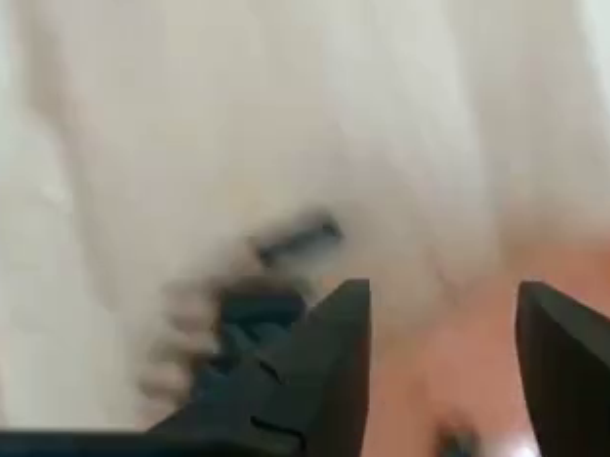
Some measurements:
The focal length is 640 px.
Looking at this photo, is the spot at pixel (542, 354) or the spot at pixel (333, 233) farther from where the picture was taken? The spot at pixel (333, 233)
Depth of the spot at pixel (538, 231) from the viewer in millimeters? 220 millimetres
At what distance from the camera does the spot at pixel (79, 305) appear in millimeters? 238 millimetres
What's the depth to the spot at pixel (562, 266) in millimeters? 220 millimetres
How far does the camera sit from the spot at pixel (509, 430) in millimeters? 226 millimetres
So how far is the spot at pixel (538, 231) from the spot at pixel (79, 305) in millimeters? 167 millimetres
